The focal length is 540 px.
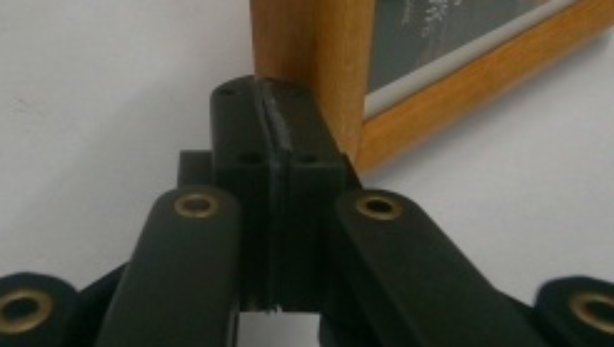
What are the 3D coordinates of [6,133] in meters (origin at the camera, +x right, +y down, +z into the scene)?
(-0.067, -0.009, 0.111)

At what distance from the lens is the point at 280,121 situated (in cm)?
8.8

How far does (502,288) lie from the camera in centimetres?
13.1

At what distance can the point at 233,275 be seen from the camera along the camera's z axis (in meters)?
0.062

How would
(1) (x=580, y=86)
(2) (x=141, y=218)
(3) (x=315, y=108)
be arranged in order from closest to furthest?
(3) (x=315, y=108)
(2) (x=141, y=218)
(1) (x=580, y=86)

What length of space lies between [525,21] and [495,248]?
5.6cm

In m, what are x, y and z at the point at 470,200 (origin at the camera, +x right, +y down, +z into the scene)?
(0.038, 0.006, 0.138)

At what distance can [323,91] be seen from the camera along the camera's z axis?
9.5cm

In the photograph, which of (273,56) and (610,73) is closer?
(273,56)

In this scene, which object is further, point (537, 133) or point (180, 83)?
point (537, 133)

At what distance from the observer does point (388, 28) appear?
100 millimetres

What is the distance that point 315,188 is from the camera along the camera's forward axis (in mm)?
79

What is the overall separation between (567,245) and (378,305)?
9.3 cm

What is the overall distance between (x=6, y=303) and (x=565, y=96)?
152 millimetres

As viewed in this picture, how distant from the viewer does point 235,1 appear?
5.68 inches

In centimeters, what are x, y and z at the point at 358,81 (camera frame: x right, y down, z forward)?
(0.9, -1.6, 9.7)

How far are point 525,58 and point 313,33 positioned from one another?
0.244 feet

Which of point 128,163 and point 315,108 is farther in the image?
point 128,163

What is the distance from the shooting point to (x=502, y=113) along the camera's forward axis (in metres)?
0.152

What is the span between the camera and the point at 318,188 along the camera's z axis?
79 mm

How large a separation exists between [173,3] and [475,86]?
78mm

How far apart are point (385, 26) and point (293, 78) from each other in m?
0.018

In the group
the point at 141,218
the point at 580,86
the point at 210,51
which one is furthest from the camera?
the point at 580,86
